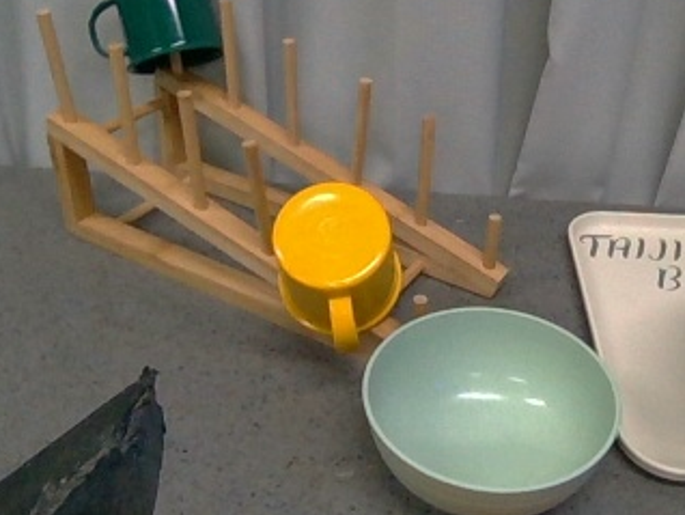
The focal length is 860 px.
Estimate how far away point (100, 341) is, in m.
0.558
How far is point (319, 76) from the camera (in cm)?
68.7
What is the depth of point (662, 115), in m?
0.708
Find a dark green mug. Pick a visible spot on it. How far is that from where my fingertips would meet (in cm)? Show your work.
Where the fingertips would meet: at (521, 412), depth ≈ 10.2 cm
Dark green mug: at (160, 7), depth ≈ 63.3 cm
Forward = object depth - fingertip depth = 63.3 - 10.2 = 53.1 cm
Right of the fingertips ≈ -21.2 cm
Down from the fingertips ≈ -20.2 cm
Straight-line distance = √(forward² + right² + down²) = √(53.1² + (-21.2)² + (-20.2)²) = 60.6 cm
